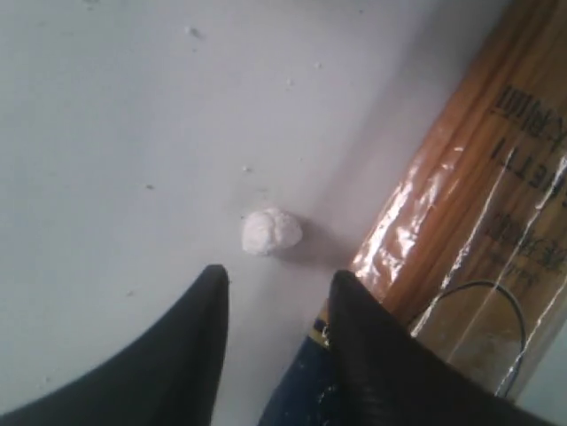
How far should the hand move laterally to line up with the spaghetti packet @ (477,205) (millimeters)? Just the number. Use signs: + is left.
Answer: -61
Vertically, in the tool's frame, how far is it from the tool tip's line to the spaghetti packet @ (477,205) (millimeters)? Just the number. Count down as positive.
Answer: -21
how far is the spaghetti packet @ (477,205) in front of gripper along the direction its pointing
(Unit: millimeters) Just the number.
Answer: 28
